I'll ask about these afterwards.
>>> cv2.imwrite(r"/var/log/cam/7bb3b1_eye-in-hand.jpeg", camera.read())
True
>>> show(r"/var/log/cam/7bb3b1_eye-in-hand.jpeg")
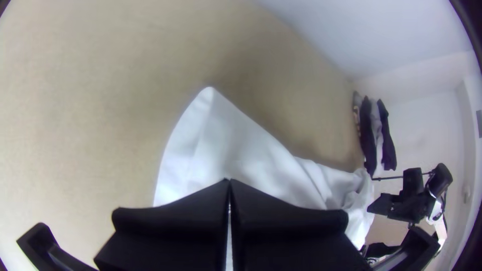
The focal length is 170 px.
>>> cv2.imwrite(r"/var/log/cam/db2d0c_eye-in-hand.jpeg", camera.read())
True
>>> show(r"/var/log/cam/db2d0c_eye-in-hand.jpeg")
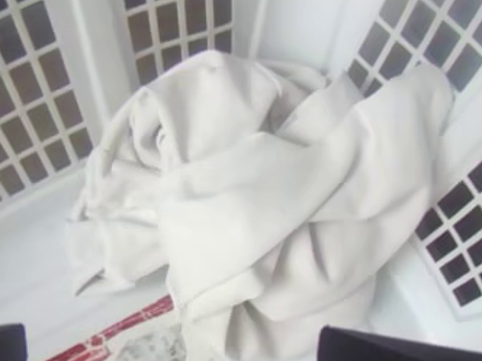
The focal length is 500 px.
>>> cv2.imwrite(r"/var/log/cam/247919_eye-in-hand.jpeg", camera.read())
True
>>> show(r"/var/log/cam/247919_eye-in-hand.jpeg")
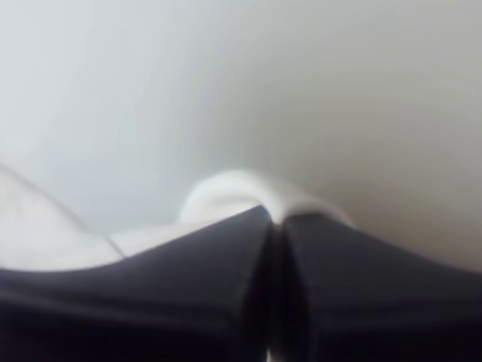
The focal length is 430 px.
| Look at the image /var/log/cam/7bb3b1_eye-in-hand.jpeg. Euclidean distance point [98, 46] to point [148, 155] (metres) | 0.11 |
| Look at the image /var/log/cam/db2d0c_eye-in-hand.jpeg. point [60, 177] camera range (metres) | 0.36 |
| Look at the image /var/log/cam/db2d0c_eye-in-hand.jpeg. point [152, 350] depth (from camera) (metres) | 0.35 |
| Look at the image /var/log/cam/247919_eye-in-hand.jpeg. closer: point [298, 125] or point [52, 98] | point [298, 125] |
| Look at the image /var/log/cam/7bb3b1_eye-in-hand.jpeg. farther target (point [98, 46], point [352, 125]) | point [352, 125] |
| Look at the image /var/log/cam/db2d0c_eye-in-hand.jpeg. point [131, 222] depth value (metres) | 0.34 |
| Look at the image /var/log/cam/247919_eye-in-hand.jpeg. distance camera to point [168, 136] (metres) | 0.60 |
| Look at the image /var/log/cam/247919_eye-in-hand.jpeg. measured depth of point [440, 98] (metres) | 0.43 |
